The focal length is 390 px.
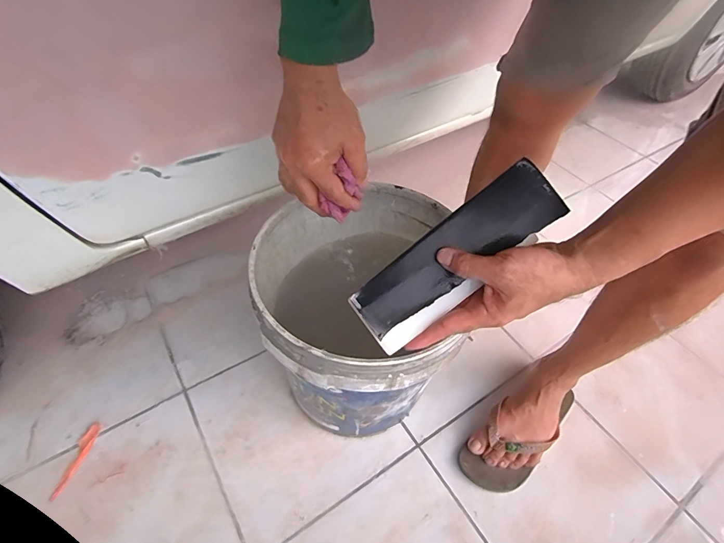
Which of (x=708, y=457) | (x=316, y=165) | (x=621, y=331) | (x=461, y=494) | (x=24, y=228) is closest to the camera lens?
(x=316, y=165)

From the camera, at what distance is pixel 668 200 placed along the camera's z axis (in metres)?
0.314

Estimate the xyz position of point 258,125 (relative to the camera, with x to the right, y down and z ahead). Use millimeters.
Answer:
(-145, -205, 542)

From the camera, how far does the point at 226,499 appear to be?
615mm

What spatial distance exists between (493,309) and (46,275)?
586 mm

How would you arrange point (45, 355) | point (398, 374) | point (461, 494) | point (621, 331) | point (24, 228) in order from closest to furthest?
point (398, 374) → point (24, 228) → point (621, 331) → point (461, 494) → point (45, 355)

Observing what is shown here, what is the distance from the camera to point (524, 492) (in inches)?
24.99

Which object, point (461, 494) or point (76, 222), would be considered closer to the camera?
point (76, 222)

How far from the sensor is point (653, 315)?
48.5 cm

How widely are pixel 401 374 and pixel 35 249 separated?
489 millimetres

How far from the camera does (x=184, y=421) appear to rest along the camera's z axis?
698mm

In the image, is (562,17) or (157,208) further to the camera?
(157,208)

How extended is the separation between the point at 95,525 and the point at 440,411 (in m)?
0.581

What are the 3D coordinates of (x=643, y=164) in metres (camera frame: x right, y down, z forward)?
(0.918, -0.347, 1.258)

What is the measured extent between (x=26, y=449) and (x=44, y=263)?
0.380 meters

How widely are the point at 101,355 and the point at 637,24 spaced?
101.7 centimetres

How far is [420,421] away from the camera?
27.93 inches

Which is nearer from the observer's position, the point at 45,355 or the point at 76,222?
the point at 76,222

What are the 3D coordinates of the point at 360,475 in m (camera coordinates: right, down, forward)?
(-0.002, 0.342, 0.649)

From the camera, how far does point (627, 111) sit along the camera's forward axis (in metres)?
1.458

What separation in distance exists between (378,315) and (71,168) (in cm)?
39.7

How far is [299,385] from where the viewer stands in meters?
0.562

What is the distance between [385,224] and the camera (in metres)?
0.646
